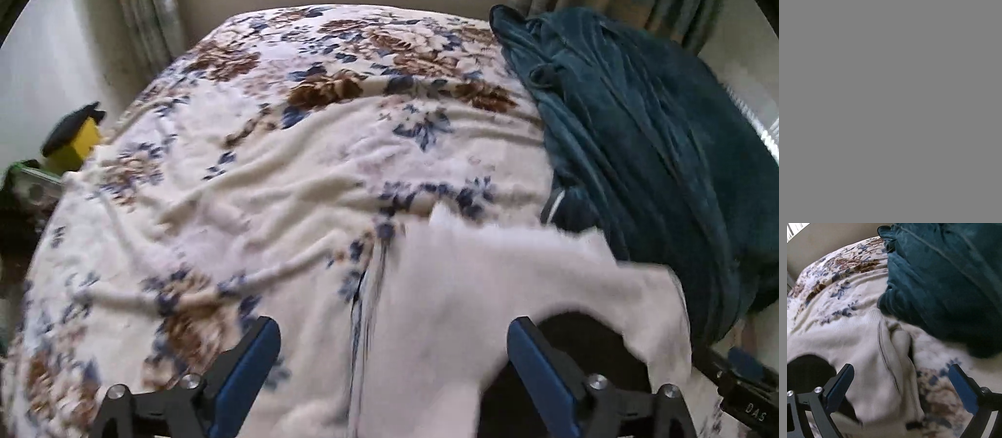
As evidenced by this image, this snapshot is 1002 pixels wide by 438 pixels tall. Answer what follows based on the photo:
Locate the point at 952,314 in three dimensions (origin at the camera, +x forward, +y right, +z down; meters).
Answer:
(0.245, 0.135, -0.039)

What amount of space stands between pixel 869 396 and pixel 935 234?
1.540ft

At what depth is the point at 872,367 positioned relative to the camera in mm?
122

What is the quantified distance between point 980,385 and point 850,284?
599mm

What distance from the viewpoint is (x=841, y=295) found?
0.445m

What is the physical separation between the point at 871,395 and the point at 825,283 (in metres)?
0.648

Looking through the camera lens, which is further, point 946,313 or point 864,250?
point 864,250

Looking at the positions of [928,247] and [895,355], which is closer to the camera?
[895,355]

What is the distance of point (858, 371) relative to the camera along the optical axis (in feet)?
0.406

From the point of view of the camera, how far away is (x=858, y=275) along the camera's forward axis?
477 millimetres

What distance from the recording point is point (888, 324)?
0.158m

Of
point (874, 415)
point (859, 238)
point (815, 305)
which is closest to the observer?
point (874, 415)

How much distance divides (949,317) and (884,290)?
240mm

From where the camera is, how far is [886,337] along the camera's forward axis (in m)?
0.140

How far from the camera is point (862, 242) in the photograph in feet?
2.411

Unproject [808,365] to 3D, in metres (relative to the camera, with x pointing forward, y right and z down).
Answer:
(0.141, -0.137, 0.054)

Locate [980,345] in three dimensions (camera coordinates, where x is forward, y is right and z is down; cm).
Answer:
(22.0, 20.3, 3.5)

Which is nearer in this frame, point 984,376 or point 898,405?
point 898,405

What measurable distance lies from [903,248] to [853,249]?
1.823ft

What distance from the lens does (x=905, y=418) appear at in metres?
0.119

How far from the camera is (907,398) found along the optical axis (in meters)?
0.132

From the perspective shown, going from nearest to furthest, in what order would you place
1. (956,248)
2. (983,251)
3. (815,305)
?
(983,251)
(956,248)
(815,305)

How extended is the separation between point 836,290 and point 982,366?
24.75 inches
